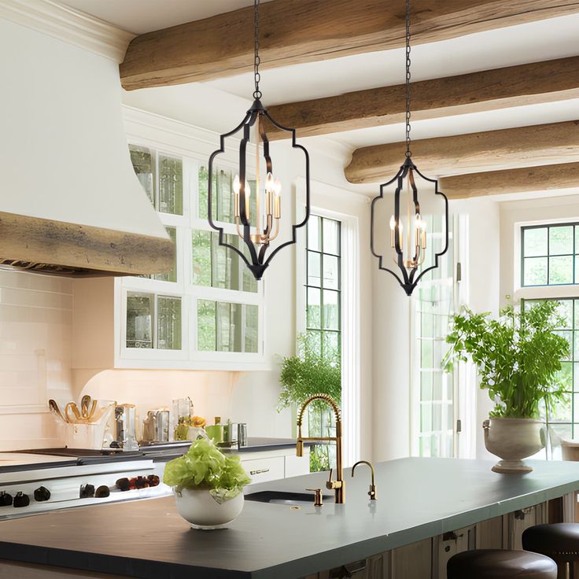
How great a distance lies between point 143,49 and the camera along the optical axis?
15.6 ft

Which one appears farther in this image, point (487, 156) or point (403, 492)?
point (487, 156)

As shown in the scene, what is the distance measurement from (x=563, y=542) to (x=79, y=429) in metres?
2.41

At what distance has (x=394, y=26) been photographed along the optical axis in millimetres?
3938

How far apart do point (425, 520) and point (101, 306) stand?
2582 millimetres

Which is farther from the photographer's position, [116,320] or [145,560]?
[116,320]

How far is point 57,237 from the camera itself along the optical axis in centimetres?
414

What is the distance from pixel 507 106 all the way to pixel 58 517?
3736mm

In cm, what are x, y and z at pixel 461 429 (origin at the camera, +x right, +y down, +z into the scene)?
(155, 127, 830)

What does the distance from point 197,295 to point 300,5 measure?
1819mm

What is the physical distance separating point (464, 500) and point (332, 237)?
4572 mm

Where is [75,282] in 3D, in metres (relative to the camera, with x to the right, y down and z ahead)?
(-1.16, -0.04, 5.00)

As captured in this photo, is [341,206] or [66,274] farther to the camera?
[341,206]

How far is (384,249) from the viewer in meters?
8.03

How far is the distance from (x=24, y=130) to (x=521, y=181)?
4.49m

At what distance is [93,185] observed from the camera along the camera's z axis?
4473 millimetres

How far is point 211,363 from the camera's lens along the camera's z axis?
17.7 feet

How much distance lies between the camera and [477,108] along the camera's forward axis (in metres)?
5.43

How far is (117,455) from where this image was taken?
14.6 ft

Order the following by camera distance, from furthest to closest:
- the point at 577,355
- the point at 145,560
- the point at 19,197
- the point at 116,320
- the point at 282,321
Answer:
1. the point at 577,355
2. the point at 282,321
3. the point at 116,320
4. the point at 19,197
5. the point at 145,560

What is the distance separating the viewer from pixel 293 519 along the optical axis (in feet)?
8.73

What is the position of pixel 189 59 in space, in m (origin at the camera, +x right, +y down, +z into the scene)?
(-0.50, -1.14, 4.57)

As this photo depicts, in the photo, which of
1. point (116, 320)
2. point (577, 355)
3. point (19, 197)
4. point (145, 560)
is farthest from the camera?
point (577, 355)
